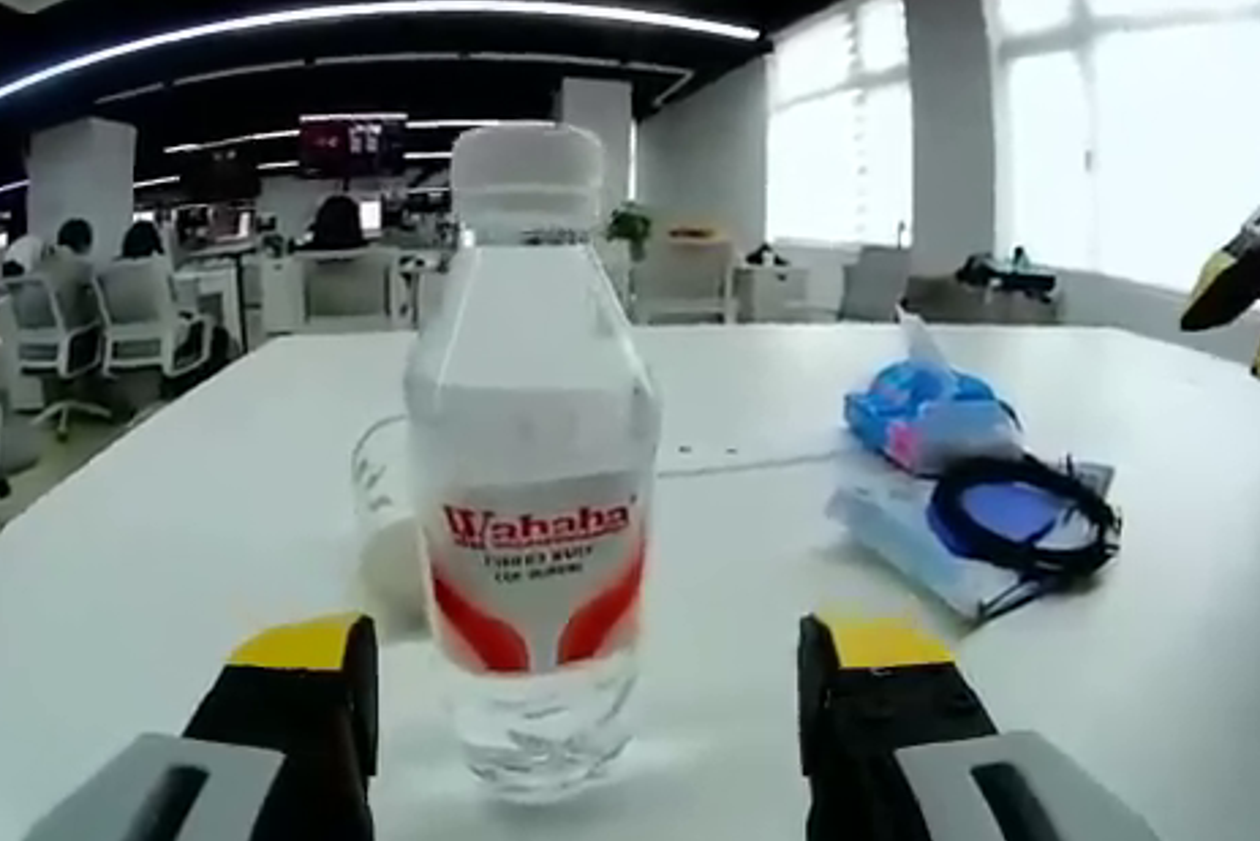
Tell me if the bottle is wider than 2cm. Return a boolean. Answer: true
Tell me the distance between the camera and the thin white strip near (434, 4). In centimetres, please. Tell me briefly. Answer: 353cm from the camera.
What's the distance to the bottle from the camera position in centimetres? Tell me briefly. Answer: About 10cm.
